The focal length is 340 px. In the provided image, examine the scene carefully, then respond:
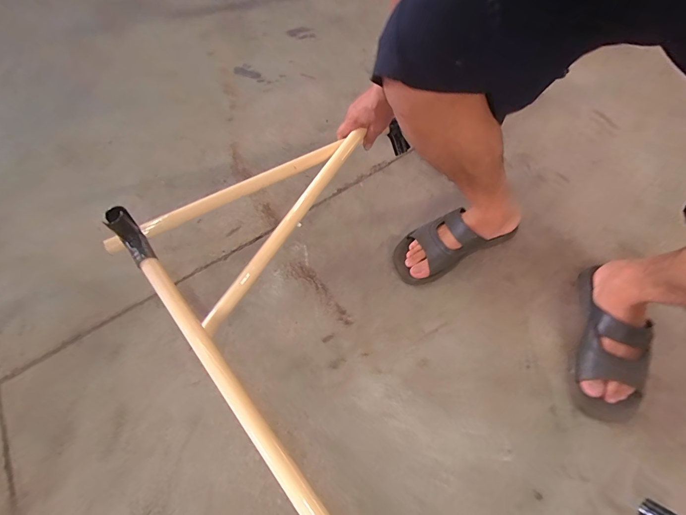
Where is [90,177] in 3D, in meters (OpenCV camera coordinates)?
(-0.792, -0.252, 1.080)

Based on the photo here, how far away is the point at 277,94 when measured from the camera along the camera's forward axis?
39.55 inches

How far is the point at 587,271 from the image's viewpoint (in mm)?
675

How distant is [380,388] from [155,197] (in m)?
0.652

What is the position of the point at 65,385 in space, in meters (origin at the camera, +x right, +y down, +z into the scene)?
(-0.505, 0.232, 0.626)

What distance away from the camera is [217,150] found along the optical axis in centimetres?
88.1

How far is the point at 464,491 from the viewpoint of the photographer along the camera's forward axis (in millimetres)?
515

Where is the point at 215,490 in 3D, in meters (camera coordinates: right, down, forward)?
(-0.199, 0.363, 0.537)

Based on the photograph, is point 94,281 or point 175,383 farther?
point 94,281

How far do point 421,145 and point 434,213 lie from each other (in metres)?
0.303

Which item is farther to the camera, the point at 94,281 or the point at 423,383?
the point at 94,281

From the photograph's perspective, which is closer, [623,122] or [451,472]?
[451,472]

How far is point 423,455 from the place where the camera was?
0.538m

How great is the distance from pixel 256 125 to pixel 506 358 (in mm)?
813

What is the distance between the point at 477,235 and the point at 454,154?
212 millimetres

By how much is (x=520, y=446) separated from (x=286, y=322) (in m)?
0.445

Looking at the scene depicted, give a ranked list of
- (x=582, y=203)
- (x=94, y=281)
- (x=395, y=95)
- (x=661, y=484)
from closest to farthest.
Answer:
(x=395, y=95) → (x=661, y=484) → (x=94, y=281) → (x=582, y=203)

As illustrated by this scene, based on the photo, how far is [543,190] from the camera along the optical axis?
0.805 m

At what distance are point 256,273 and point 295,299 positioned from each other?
0.373 feet

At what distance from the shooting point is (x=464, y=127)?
1.418 ft

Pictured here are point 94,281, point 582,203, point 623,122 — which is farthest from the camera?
point 623,122

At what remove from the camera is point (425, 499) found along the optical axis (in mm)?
512

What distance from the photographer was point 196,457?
1.840 feet
